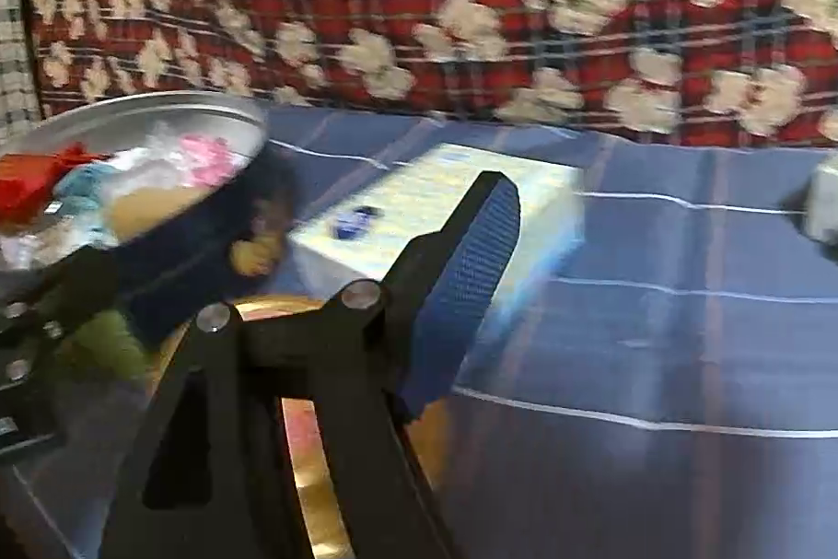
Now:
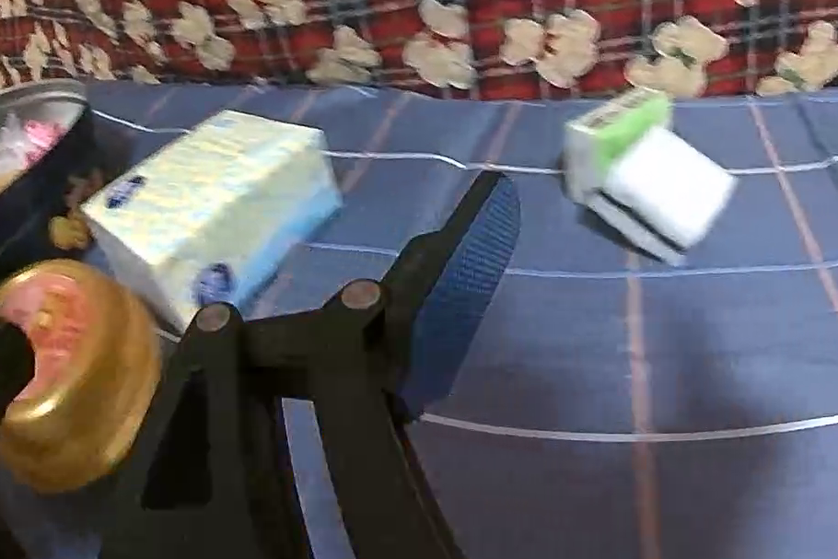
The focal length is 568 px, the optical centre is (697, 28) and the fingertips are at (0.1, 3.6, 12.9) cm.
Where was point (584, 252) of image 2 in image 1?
[834, 281]
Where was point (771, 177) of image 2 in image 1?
out of view
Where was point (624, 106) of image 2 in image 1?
out of view
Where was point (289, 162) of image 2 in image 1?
[554, 198]
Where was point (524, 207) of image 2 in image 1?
[769, 243]
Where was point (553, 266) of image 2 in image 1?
[803, 293]
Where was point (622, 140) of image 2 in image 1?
out of view
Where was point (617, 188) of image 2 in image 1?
out of view
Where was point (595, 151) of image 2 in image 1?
out of view
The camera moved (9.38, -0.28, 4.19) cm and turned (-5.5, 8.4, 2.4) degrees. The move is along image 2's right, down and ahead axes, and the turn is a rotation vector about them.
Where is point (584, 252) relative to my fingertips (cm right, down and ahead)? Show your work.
Same point in image 1: (834, 281)
Lens distortion: too large to triangulate
Depth ≈ 26.0 cm
Right of the camera ≈ -5.6 cm
Down from the camera ≈ 11.0 cm
Offset = (right, down, depth) - fingertips = (-5.6, 11.0, 26.0) - (0.1, 3.6, 12.9) = (-5.7, 7.4, 13.1) cm
Would the fingertips close on that exact spot? no
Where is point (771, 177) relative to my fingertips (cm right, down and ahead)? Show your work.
Same point in image 1: out of view, so can't triangulate
Depth ≈ 33.4 cm
Right of the camera ≈ 4.5 cm
Down from the camera ≈ 9.0 cm
Offset = (right, down, depth) - fingertips = (4.5, 9.0, 33.4) - (0.1, 3.6, 12.9) = (4.4, 5.4, 20.5) cm
Would the fingertips close on that exact spot? no
